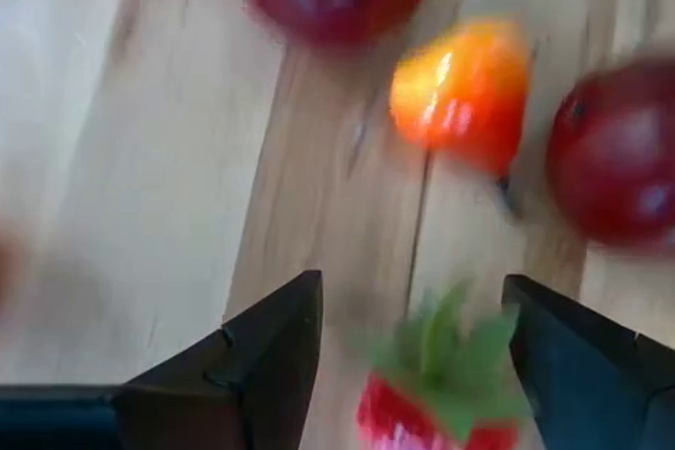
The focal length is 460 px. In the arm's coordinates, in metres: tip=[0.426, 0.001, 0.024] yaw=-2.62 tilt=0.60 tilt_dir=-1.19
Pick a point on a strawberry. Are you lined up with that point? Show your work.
Strawberry: pixel (433, 403)
Going straight down, the gripper lands at: (412, 303)
Error right in the picture ~ 0.000 m
Error up in the picture ~ -0.021 m
Picture right, in the arm's axes = (cos(yaw), sin(yaw)) = (cos(-2.62), sin(-2.62)) = (-0.867, -0.498)
Picture up, in the arm's axes = (-sin(yaw), cos(yaw)) = (0.498, -0.867)
Move = error right * picture right + error up * picture up = 0.000 * (-0.867, -0.498) + (-0.021) * (0.498, -0.867) = (-0.010, 0.018) m
Goal = tip + move = (0.426, 0.001) + (-0.010, 0.018) = (0.416, 0.019) m
Length of the move = sqrt((-0.010)**2 + 0.018**2) = 0.021 m
Lined up (within 0.02 m)? 0.021 >= 0.02, so no
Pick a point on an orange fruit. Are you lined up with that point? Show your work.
Orange fruit: pixel (463, 90)
Going straight down, the gripper lands at: (412, 303)
Error right in the picture ~ 0.006 m
Error up in the picture ~ 0.042 m
Picture right, in the arm's axes = (cos(yaw), sin(yaw)) = (cos(-2.62), sin(-2.62)) = (-0.867, -0.498)
Picture up, in the arm's axes = (-sin(yaw), cos(yaw)) = (0.498, -0.867)
Move = error right * picture right + error up * picture up = 0.006 * (-0.867, -0.498) + 0.042 * (0.498, -0.867) = (0.016, -0.039) m
Goal = tip + move = (0.426, 0.001) + (0.016, -0.039) = (0.442, -0.038) m
Length of the move = sqrt(0.016**2 + (-0.039)**2) = 0.042 m
Lined up (within 0.02 m)? 0.042 >= 0.02, so no
